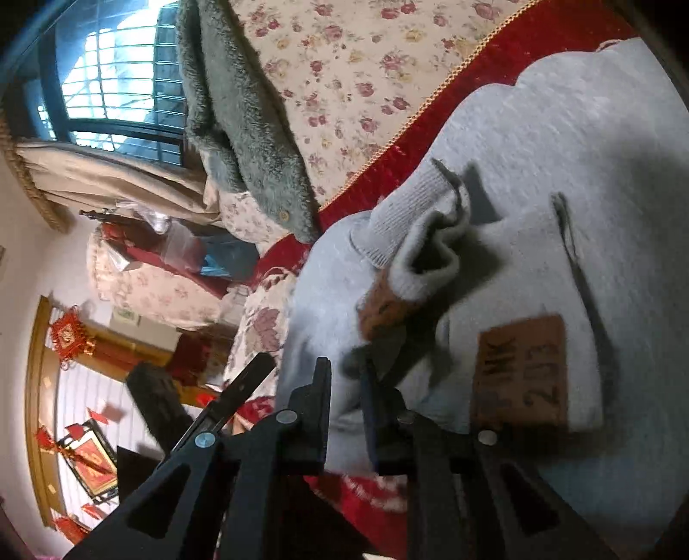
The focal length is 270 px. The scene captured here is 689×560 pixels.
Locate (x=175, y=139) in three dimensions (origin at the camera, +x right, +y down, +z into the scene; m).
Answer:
(-0.801, -0.766, 0.930)

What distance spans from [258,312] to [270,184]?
1.095ft

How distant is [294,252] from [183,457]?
24.75 inches

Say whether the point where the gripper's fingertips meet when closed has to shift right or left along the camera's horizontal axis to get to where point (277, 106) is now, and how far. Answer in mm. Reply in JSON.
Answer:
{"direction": "left", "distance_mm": 128}

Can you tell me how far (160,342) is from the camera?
5.405 feet

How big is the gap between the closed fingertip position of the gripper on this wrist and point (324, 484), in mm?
212

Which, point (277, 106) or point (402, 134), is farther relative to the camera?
point (277, 106)

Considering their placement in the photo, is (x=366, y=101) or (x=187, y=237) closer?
(x=366, y=101)

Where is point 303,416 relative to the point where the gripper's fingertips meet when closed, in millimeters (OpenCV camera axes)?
(-14, 5, -44)

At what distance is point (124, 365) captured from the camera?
1.473 metres

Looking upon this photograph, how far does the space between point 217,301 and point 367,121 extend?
4.602ft

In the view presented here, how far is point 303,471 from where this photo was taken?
68 mm

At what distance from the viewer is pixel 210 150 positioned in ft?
1.587

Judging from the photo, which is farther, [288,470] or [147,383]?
[147,383]

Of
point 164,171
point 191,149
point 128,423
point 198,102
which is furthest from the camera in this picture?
point 128,423

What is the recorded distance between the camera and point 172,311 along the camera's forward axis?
147.2cm

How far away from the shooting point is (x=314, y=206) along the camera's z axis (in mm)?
534

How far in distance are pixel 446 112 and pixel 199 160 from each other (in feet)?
3.706

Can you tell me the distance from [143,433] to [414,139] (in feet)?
7.380

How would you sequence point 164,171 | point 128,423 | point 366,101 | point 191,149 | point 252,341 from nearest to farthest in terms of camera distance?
point 366,101
point 252,341
point 164,171
point 191,149
point 128,423

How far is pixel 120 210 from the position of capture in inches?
38.77

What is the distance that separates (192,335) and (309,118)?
1499 mm

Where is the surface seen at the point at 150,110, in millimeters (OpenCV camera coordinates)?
(-972, -954, 820)

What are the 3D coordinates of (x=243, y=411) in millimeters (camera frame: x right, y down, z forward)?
(-244, 286, 592)

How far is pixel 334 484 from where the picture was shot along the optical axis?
0.227 metres

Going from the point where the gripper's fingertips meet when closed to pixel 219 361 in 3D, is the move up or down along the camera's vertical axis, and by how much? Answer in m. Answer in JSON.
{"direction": "down", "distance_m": 0.334}

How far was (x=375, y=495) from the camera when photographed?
0.168 m
